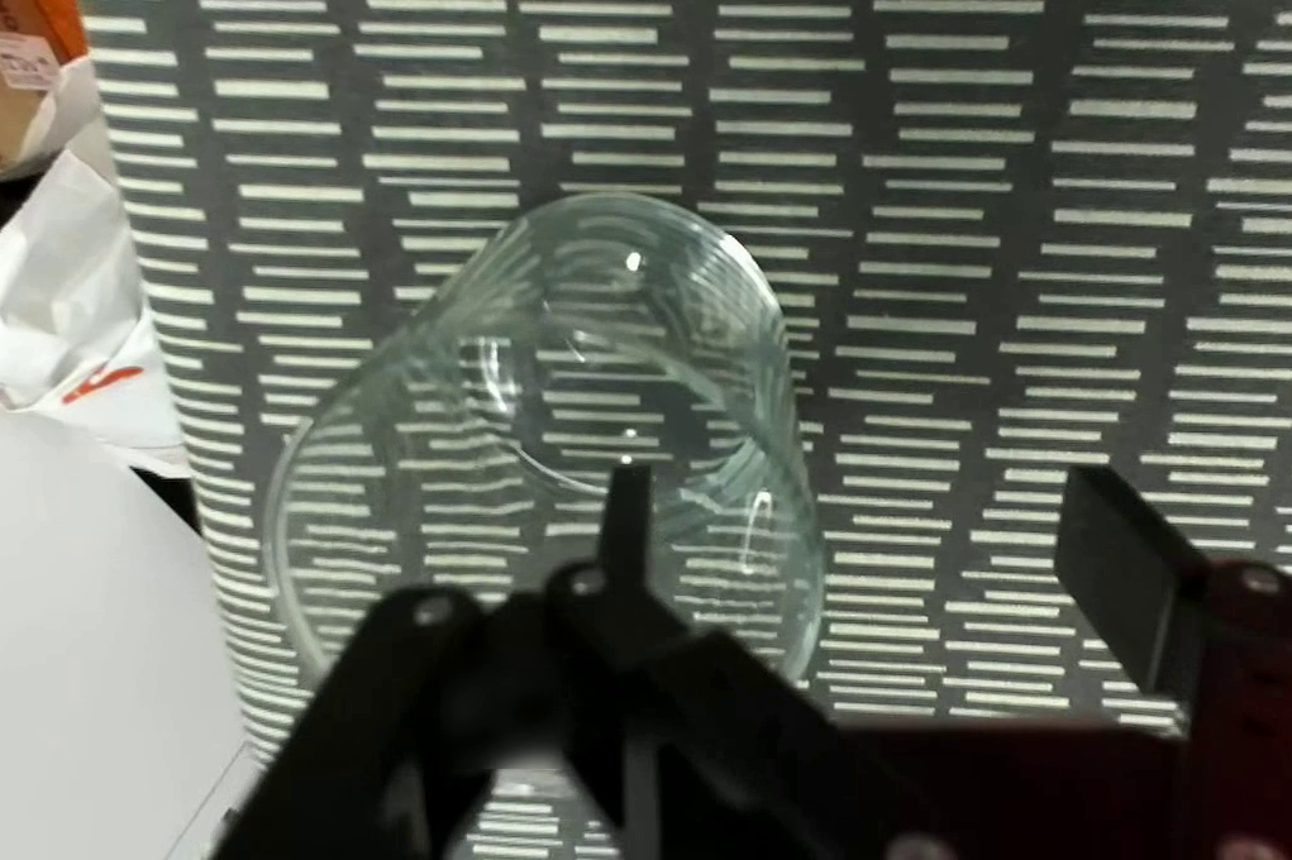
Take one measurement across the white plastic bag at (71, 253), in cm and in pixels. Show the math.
Actual size ≈ 17.6 cm
Endpoints: (26, 409), (96, 169)
Apparent size = √((96 - 26)² + (409 - 169)²) = 250 px
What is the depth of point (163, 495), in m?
0.837
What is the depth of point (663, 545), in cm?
22.9
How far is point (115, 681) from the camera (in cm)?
73.6
